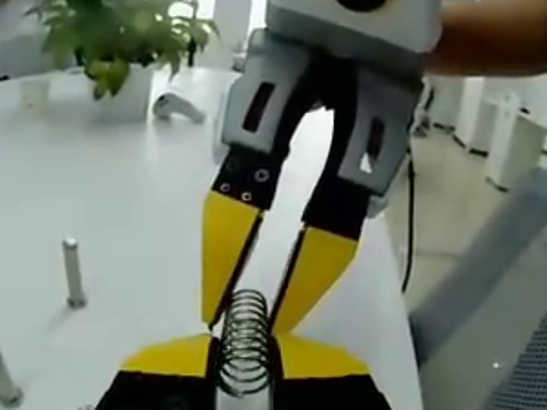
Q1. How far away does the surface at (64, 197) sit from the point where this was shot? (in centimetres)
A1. About 41.8 cm from the camera.

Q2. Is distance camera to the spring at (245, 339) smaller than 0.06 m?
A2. no

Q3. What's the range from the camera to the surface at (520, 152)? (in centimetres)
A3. That's 326.2 cm.

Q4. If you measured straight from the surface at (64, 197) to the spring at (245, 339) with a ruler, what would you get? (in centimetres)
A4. Somewhere around 38.6 cm.

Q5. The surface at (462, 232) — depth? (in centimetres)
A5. Roughly 246.9 cm.

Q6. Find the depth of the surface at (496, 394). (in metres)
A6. 0.224 m.

